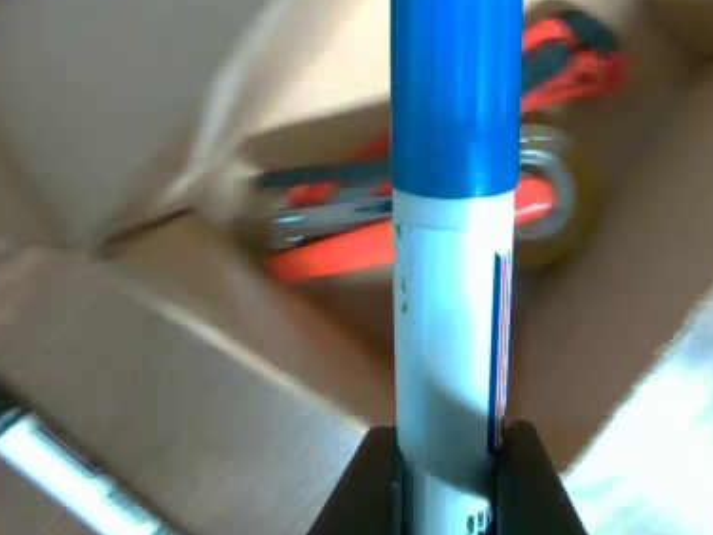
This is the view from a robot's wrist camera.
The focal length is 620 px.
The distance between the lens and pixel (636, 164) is 0.243 m.
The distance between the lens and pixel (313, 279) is 0.250 m.
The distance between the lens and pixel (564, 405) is 0.185 m.
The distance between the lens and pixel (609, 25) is 0.240 m.
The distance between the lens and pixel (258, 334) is 0.177 m.
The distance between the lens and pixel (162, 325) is 0.251 m.
